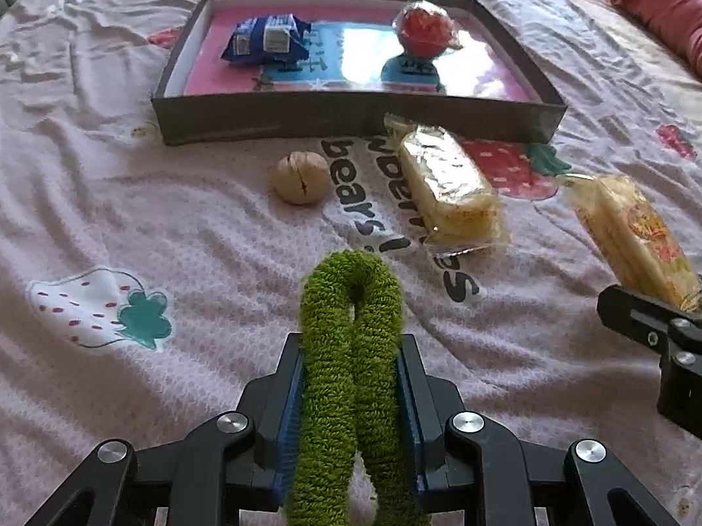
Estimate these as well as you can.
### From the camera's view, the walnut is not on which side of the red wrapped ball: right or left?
right

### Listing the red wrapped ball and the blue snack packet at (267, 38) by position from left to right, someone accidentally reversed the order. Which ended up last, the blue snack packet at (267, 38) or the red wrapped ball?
the blue snack packet

